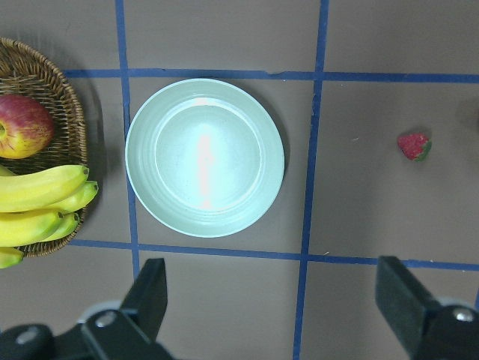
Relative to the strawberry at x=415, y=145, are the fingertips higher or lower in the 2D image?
The fingertips are lower in the 2D image.

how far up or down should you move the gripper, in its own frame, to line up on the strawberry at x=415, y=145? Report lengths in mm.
It's 26mm up in the gripper's frame.

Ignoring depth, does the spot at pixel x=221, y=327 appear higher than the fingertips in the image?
No.

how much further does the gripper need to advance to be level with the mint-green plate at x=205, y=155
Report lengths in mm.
Looks like 293mm.

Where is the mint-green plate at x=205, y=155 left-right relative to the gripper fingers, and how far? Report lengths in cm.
Estimate: 6.9cm to the left.

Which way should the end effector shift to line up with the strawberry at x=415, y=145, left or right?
Looks like right.

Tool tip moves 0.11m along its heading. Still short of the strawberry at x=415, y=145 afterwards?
yes

